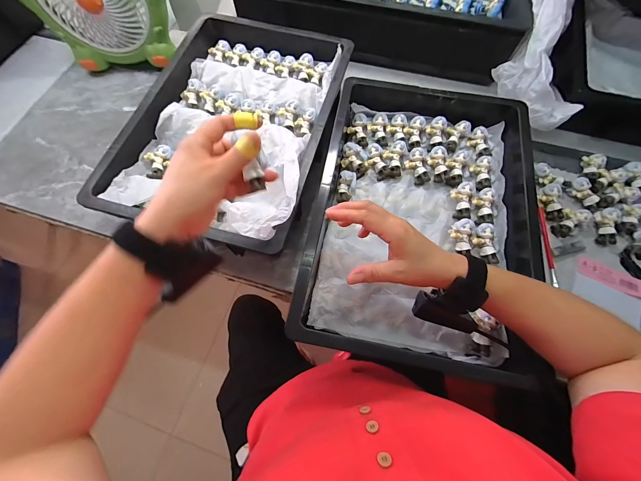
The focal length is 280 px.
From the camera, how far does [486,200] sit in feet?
1.46

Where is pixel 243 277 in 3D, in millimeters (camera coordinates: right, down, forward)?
(-129, 61, 465)

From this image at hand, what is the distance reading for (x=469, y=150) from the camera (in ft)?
1.63

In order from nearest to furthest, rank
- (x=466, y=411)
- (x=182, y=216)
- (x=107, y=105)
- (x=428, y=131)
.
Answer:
(x=182, y=216)
(x=466, y=411)
(x=428, y=131)
(x=107, y=105)

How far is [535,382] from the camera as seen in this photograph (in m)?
0.30

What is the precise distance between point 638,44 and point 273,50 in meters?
0.76

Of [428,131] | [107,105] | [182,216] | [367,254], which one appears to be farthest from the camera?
[107,105]

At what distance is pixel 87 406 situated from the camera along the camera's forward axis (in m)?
0.23

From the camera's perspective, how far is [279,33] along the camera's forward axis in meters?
0.55

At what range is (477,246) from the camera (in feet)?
1.41

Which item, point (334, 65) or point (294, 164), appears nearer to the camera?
point (294, 164)

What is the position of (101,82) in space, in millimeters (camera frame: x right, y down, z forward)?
(-495, -356, 630)

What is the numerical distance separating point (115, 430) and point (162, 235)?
125.3 centimetres

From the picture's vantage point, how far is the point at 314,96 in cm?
52.7

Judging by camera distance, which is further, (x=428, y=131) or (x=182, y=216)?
(x=428, y=131)

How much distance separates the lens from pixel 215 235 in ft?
1.23

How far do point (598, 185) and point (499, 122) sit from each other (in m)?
0.19

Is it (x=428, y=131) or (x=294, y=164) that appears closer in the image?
(x=294, y=164)

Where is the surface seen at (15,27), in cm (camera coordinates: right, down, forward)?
(-68.4, -47.7, 62.4)

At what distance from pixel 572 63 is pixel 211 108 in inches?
26.59

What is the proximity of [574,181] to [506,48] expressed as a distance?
279 mm

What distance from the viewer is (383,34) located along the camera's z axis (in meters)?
0.57

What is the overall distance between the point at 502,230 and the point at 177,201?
0.45 metres
